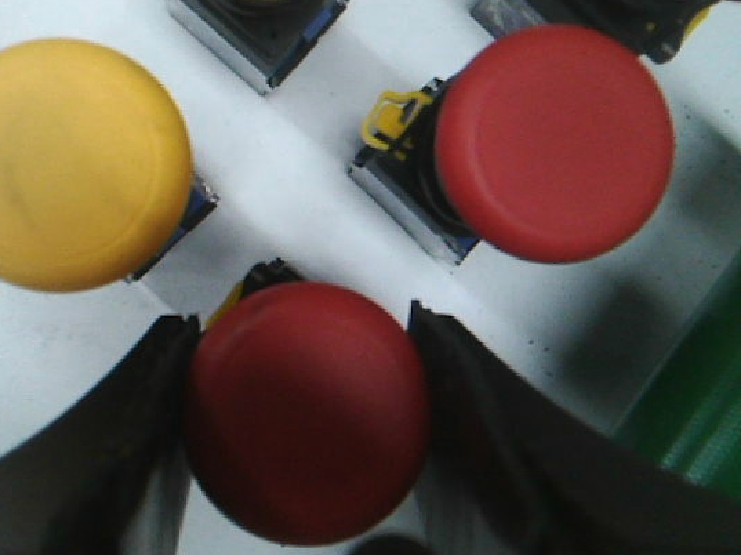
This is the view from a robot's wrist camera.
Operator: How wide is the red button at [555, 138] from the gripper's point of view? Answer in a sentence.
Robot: Side to side, the width of the red button at [555, 138] is about 3.7cm.
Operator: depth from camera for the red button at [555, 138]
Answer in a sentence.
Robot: The red button at [555, 138] has a depth from the camera of 10.7cm.
